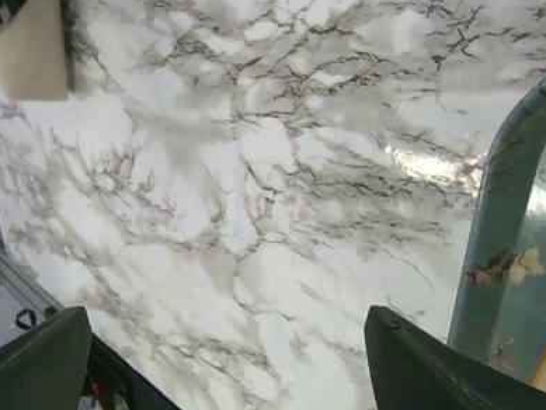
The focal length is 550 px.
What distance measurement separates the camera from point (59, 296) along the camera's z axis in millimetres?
633

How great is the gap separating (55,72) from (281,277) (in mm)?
247

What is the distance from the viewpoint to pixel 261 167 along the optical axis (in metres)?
0.307

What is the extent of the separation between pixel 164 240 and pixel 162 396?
0.175 m

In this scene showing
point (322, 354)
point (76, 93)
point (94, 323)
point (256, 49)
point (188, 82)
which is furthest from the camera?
point (94, 323)

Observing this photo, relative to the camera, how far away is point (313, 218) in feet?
0.945

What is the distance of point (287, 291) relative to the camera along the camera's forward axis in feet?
1.051

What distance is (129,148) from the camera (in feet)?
1.346

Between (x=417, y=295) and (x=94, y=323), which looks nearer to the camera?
(x=417, y=295)

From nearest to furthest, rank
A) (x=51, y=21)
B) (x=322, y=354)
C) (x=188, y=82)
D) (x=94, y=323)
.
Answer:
(x=322, y=354)
(x=188, y=82)
(x=51, y=21)
(x=94, y=323)

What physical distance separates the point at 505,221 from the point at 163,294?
0.974ft

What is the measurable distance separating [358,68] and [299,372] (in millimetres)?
185

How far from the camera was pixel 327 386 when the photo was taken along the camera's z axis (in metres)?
0.316

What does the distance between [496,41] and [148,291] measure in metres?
0.337

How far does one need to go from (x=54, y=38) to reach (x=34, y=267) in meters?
0.356

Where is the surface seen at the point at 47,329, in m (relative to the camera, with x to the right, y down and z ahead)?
(-0.051, 0.028, 0.120)

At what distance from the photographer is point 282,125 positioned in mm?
287

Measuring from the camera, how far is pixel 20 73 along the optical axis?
1.344 ft

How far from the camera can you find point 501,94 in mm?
203

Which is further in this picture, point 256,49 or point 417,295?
point 256,49

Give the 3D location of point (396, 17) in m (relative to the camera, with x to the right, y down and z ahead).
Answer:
(0.048, -0.074, 0.225)

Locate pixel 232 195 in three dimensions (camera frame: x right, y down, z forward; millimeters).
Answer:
(-25, -5, 334)

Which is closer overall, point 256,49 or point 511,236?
point 511,236
